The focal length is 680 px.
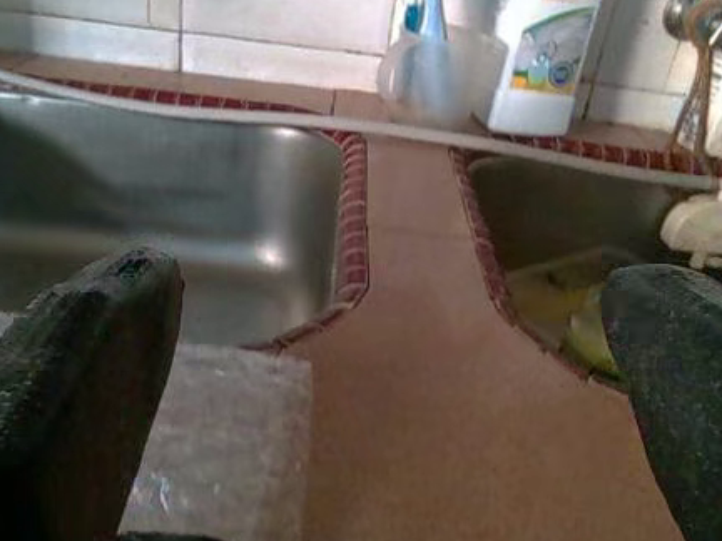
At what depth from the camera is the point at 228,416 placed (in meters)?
0.228

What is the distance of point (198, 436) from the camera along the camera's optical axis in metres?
0.217

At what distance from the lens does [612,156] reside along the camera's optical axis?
1.900 feet

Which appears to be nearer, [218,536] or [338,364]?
[218,536]

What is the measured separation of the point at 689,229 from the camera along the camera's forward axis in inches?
23.13

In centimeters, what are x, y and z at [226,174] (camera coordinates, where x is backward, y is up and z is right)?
(-57.6, 8.4, -11.8)

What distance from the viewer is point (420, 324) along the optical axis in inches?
12.54

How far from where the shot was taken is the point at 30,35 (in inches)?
23.88

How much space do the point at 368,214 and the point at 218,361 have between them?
0.185m

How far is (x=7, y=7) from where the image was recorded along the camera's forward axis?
59.3cm

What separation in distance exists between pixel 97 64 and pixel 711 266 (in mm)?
589

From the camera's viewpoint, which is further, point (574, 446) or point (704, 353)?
point (574, 446)

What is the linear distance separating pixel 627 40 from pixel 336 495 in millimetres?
533

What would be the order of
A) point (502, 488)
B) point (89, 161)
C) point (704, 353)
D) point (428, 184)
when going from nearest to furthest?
point (704, 353), point (502, 488), point (428, 184), point (89, 161)

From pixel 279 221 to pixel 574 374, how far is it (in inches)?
13.34

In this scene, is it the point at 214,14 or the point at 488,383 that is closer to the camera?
the point at 488,383

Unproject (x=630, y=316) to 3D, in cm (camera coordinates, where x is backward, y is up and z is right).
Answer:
(-9.9, -0.7, 3.9)

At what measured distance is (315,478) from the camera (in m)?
0.232

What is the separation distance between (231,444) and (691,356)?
164 millimetres

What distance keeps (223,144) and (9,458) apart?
52.7 centimetres

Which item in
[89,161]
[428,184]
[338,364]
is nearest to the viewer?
[338,364]

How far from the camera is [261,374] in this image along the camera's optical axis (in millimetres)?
251

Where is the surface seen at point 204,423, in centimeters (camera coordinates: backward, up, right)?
(-22.3, -5.1, -5.2)
